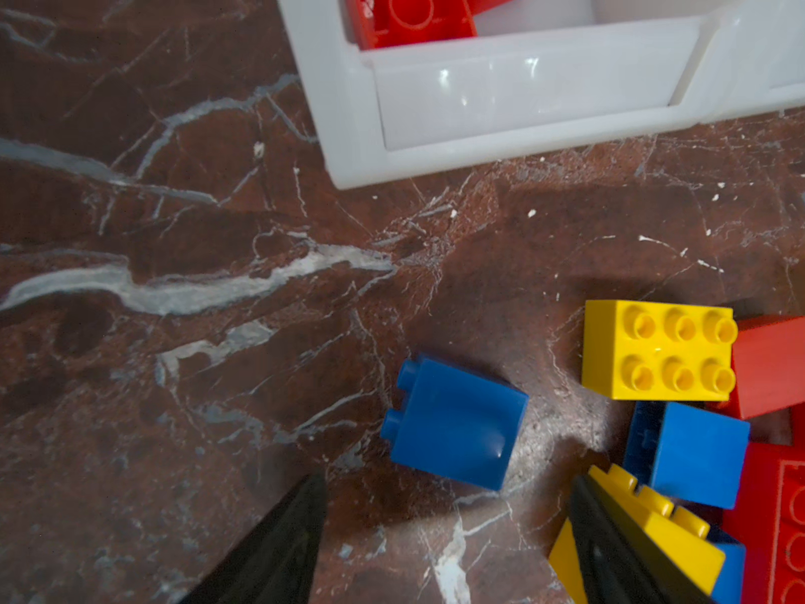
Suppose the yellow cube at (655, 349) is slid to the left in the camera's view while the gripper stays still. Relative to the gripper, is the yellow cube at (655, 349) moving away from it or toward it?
Toward it

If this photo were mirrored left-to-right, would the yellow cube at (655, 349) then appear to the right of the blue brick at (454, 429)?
No

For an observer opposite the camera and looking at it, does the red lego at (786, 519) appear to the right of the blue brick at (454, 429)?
No

